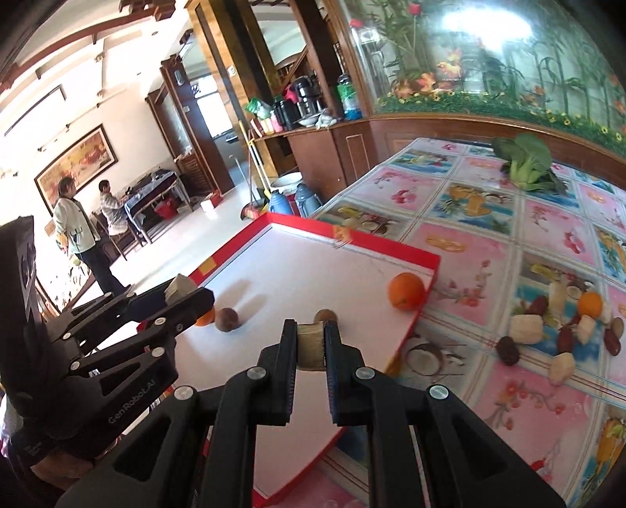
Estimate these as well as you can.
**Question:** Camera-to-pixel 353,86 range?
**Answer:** Approximately 114.1 cm.

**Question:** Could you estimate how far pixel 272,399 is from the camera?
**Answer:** 7.2 cm or so.

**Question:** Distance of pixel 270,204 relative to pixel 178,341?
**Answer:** I get 158.7 cm.

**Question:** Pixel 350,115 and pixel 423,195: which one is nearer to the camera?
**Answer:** Pretty sure it's pixel 423,195.

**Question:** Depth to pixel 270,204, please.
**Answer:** Its depth is about 173.8 cm.

